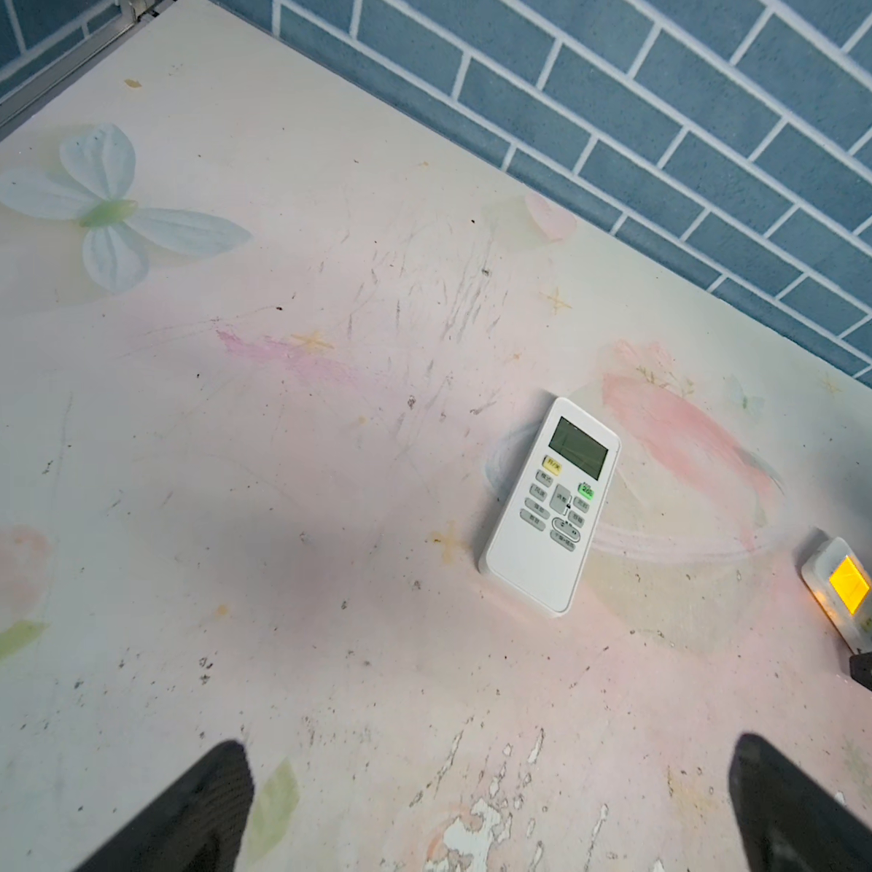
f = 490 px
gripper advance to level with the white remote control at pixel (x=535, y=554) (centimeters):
16.4
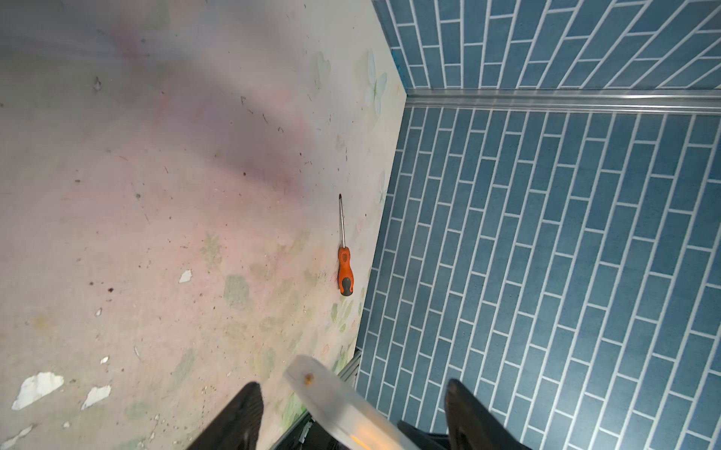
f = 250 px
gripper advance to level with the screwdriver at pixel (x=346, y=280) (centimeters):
36.8
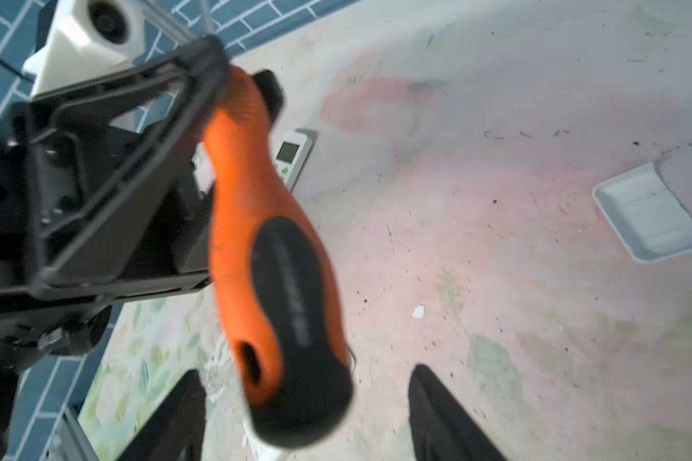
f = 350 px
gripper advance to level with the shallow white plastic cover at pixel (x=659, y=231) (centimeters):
11.9
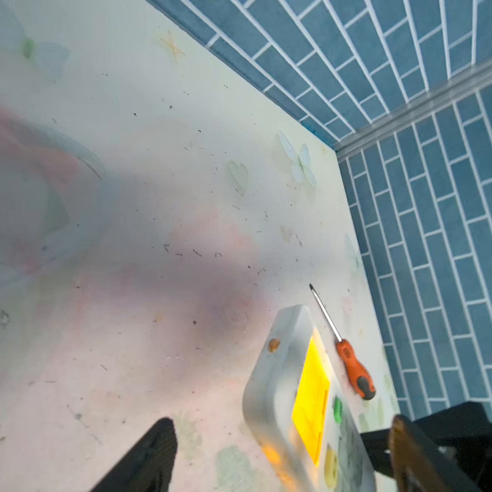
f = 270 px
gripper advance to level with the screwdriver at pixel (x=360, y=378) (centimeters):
25.3
